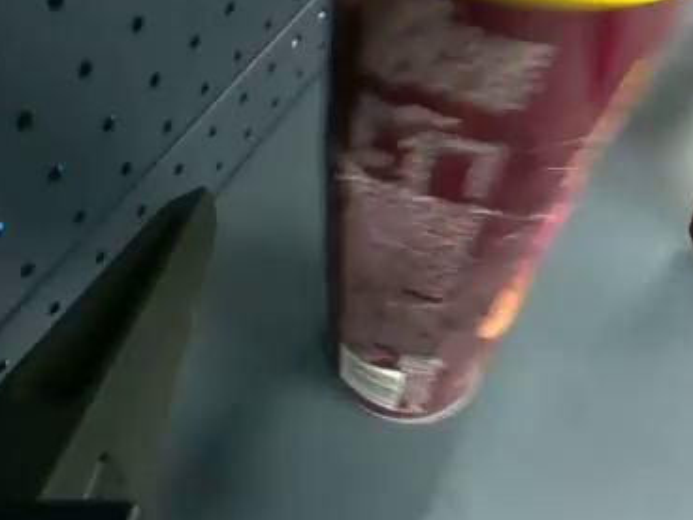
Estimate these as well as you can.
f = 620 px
The distance separating the surface at 688,487 and the surface at 279,144 is roughly 24.6cm.
Between the surface at 317,17 and the surface at 447,70, the distance is 25.0cm.
For the surface at 266,178 versus the surface at 0,422, the deeper object is the surface at 266,178.
The surface at 279,144 and the surface at 688,487 differ in depth, and the closer of them is the surface at 688,487.
